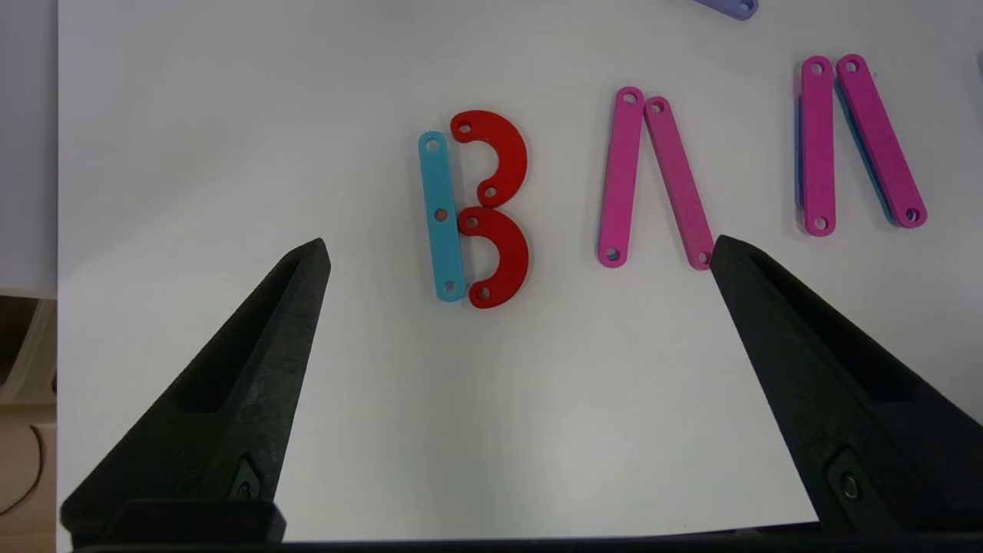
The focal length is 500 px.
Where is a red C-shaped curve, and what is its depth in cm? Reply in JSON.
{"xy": [482, 125], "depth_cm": 35.1}
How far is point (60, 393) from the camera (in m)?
0.34
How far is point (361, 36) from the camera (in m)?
0.37
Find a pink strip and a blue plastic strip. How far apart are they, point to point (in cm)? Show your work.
Pink strip: pixel (673, 163), depth ≈ 34.8 cm
Blue plastic strip: pixel (435, 160), depth ≈ 34.4 cm
Offset across the image ≈ 16.8 cm
Depth offset = 34.8 - 34.4 = 0.4 cm
Straight-line distance = sqrt(offset across the image^2 + depth offset^2) = sqrt(16.8^2 + 0.4^2) = 16.8 cm
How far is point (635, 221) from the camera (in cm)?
34.9
